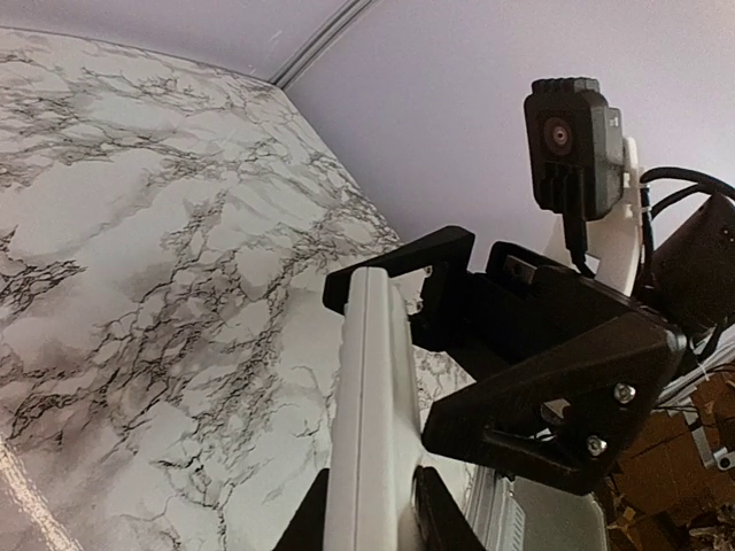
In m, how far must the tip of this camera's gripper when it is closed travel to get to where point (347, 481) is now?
0.028

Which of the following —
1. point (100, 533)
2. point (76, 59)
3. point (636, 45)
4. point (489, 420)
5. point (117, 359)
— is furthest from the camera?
point (636, 45)

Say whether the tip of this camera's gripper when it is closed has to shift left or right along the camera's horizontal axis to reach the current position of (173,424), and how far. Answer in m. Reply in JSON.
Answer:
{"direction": "left", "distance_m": 0.122}

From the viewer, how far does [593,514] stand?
0.676m

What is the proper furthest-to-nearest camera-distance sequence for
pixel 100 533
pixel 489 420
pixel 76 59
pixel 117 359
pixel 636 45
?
pixel 636 45, pixel 76 59, pixel 117 359, pixel 100 533, pixel 489 420

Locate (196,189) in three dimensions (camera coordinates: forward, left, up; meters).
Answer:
(0.344, 0.173, 0.091)

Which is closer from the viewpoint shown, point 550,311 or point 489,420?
point 489,420

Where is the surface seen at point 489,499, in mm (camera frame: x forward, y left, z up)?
(410, -141, -264)

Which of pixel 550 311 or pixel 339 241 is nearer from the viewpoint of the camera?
pixel 550 311

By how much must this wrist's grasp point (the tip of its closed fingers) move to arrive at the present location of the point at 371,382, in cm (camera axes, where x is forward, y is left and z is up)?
(0.1, 0.2, 2.9)

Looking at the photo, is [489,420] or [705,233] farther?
[705,233]

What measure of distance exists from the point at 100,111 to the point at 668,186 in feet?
2.731

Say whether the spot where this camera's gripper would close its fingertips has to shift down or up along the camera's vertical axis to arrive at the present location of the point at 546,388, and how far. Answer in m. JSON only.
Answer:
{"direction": "up", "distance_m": 0.025}

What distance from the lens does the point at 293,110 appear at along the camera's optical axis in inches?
27.03

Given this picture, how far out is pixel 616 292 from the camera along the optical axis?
0.139m

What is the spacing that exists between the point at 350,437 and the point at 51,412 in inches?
7.06

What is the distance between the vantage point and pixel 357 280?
13.7cm

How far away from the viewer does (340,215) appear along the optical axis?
56.8 centimetres

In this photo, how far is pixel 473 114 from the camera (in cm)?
64.7

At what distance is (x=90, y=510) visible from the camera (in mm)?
133

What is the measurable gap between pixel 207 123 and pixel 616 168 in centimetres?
45.4

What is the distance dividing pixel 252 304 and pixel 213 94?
1.159 ft

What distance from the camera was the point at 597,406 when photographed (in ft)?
0.351

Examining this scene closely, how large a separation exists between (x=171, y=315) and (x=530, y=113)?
25.0 cm

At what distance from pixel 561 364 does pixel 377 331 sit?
53 mm

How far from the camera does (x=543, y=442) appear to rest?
113 millimetres

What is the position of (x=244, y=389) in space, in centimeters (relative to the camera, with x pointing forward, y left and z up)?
(26.1, 9.4, -7.6)
